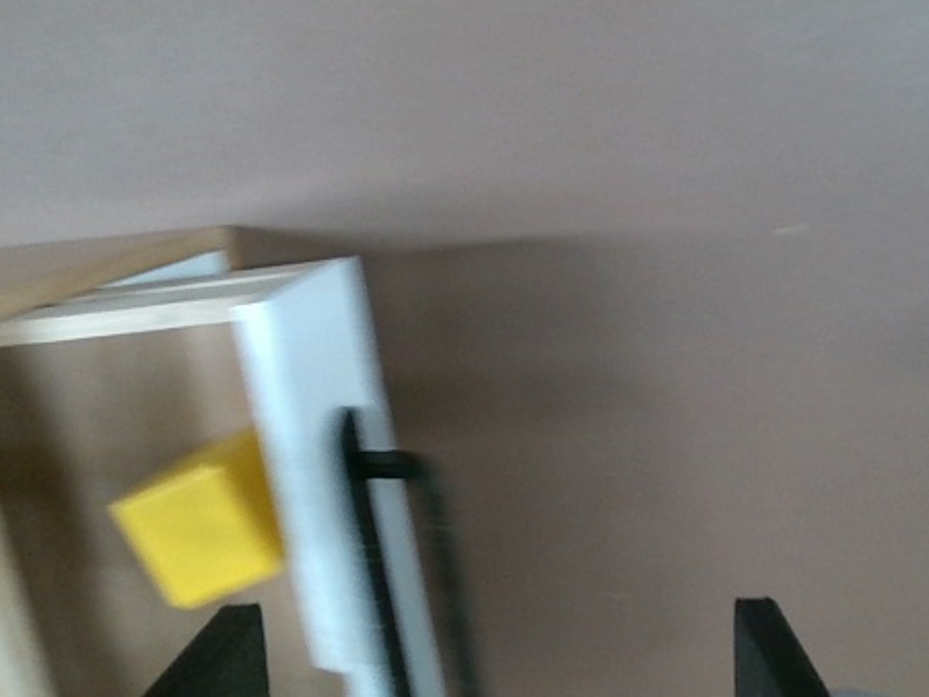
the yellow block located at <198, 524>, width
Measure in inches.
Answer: 2.3 in
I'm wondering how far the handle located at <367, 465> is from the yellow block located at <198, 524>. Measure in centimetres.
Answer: 7.3 cm
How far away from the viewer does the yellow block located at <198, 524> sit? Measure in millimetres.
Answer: 313 mm
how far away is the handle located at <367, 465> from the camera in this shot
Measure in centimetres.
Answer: 30.8 cm
